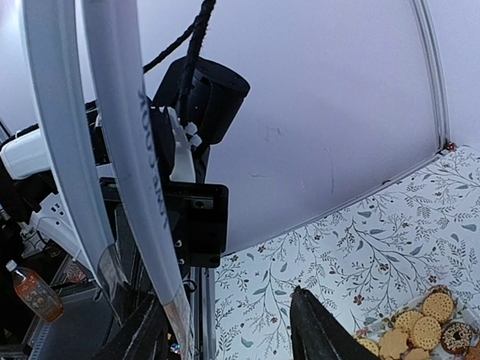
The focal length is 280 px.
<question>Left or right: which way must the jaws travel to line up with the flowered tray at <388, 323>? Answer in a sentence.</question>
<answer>Pretty sure it's right.</answer>
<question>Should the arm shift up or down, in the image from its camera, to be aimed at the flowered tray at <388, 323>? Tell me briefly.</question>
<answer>Should be down.</answer>
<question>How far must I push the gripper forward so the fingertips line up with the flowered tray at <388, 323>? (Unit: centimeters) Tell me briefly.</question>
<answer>Close to 11.3 cm.</answer>
